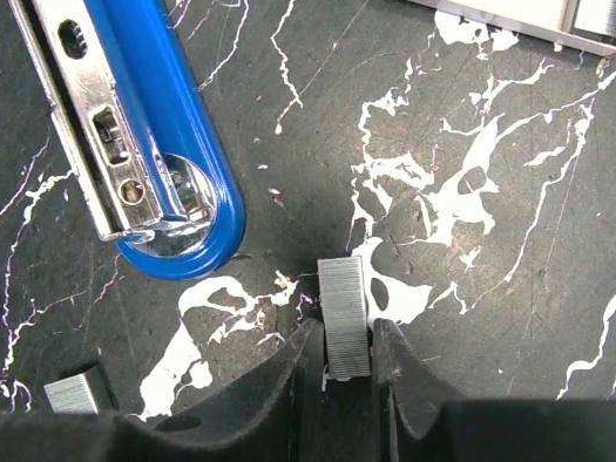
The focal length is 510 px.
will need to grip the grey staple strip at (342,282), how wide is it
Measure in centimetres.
1.3

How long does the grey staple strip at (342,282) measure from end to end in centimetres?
3.5

